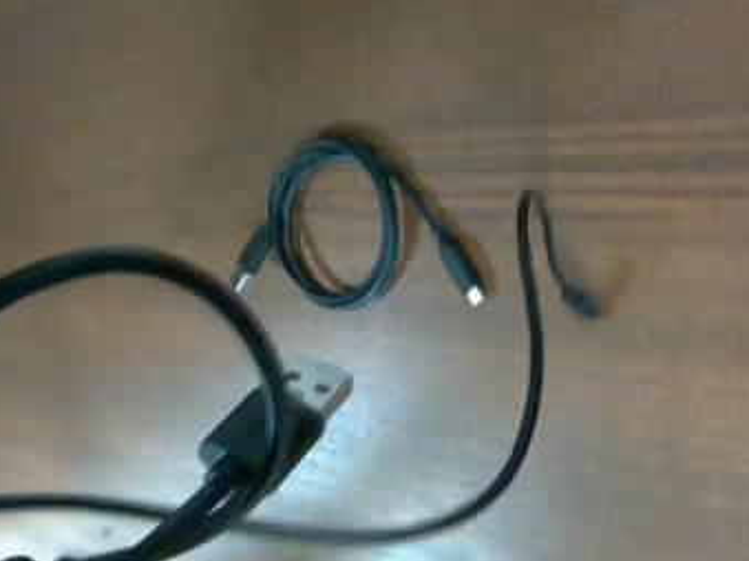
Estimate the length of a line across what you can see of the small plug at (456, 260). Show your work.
True size ≈ 3.7 cm
Opposite edges: (441, 234), (481, 302)
Apparent size = √((481 − 441)² + (302 − 234)²) = 79 px
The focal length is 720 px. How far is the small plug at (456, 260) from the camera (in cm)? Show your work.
Depth = focal length × true size / apparent size = 720 × 3.7 / 79 = 33.7 cm
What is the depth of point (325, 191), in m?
0.381
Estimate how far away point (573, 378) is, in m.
0.315
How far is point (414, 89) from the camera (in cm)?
33.2
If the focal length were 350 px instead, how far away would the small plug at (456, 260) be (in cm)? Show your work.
Depth = focal length × true size / apparent size = 350 × 3.7 / 79 = 16.4 cm
